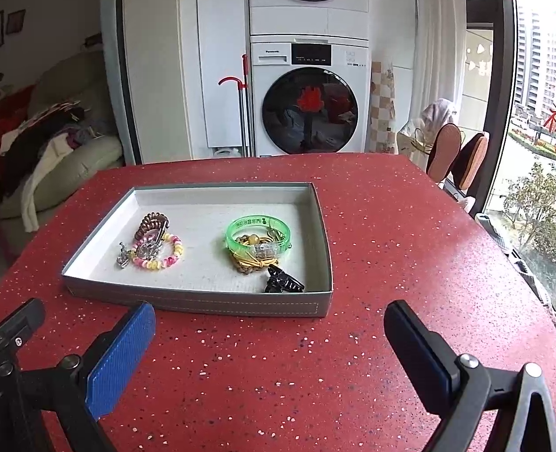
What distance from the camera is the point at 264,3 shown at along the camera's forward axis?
974 millimetres

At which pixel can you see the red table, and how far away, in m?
(409, 255), 0.311 m

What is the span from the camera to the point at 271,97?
49.10 inches

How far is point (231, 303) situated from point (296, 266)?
9.5 centimetres

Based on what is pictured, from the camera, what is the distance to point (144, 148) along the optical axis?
3.684 ft

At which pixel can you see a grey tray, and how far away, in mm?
(205, 302), 231 mm

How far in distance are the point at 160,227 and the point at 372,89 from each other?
135.5 centimetres

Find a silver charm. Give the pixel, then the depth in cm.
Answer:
[123,258], 29.5 cm

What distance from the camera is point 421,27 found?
92.7 cm

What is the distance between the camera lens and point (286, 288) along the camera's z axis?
260 mm

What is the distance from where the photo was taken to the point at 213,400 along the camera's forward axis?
0.175 metres

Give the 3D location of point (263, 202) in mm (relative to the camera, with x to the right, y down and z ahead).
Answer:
(-22, -36, 408)

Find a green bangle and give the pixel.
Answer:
(258, 235)

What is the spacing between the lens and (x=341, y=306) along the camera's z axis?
0.253 metres

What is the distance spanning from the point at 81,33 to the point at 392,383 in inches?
100.85

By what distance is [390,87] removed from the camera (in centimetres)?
125.6

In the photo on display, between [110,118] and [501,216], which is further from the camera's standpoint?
[501,216]

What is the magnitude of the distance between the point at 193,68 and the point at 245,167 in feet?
2.969

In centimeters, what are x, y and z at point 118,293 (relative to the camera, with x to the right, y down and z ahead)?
(-15.9, 6.7, 23.3)

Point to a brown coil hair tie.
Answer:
[151,223]

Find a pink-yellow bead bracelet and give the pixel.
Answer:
(161,255)

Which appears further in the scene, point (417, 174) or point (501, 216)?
point (501, 216)

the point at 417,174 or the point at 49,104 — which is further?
the point at 49,104
